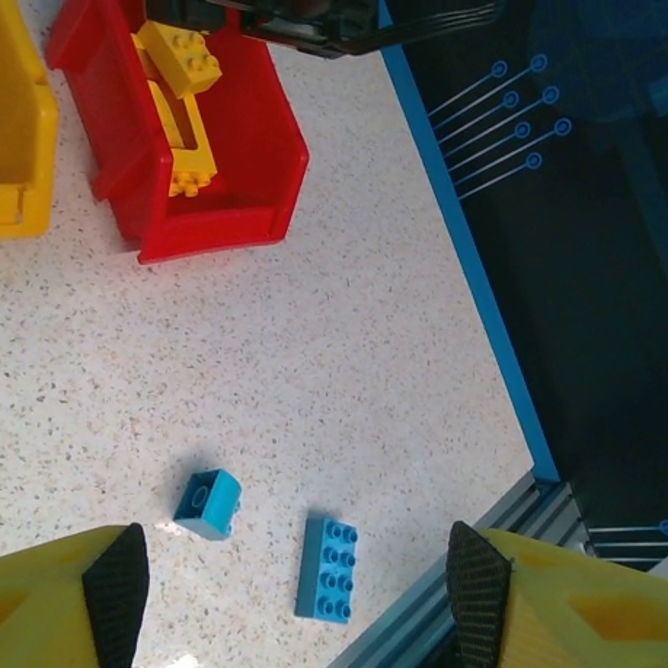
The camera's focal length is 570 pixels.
The real width of the blue lego seen at (328, 561) is roughly 0.036 m.
From where the picture was taken, the red bin seen at (243, 210) is about 0.374 m away.
At its longest, the blue lego seen at (328, 561) measures roughly 0.063 m.
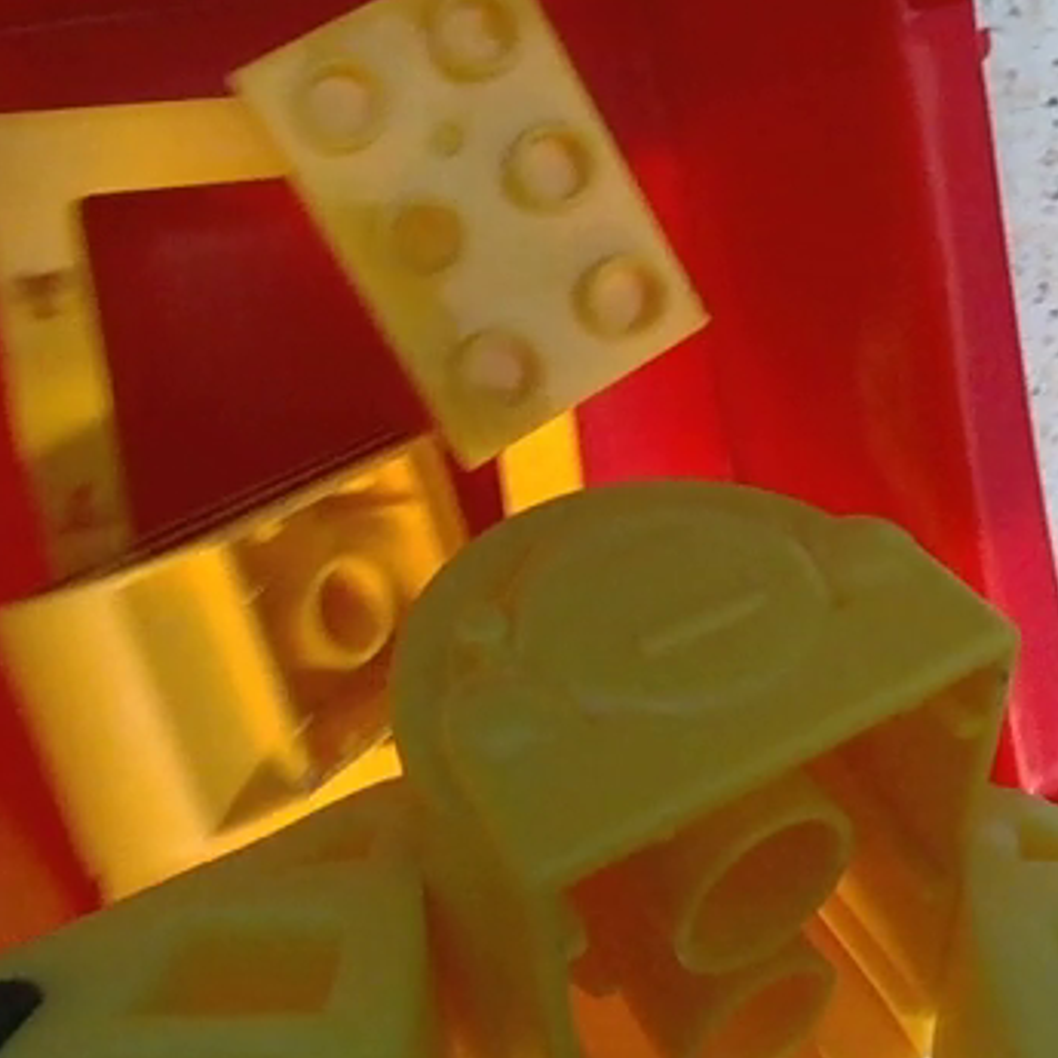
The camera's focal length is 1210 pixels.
The real width of the studded yellow block seen at (464, 179) is roughly 0.031 m.
From where the picture was taken, the studded yellow block seen at (464, 179) is about 0.128 m away.
At its longest, the studded yellow block seen at (464, 179) measures roughly 0.047 m.
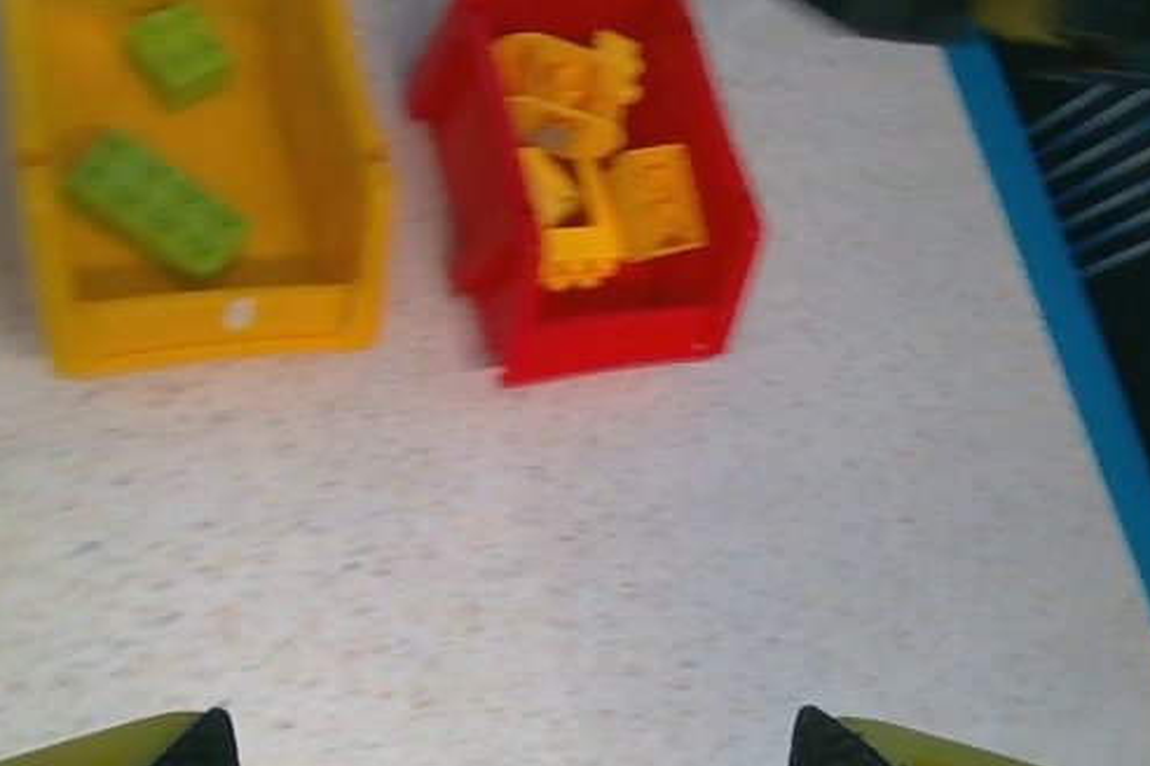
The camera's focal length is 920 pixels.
The real width of the green brick seen at (183, 228) is roughly 0.034 m.
From where the picture was taken, the green brick seen at (183, 228) is about 0.351 m away.
At its longest, the green brick seen at (183, 228) measures roughly 0.064 m.
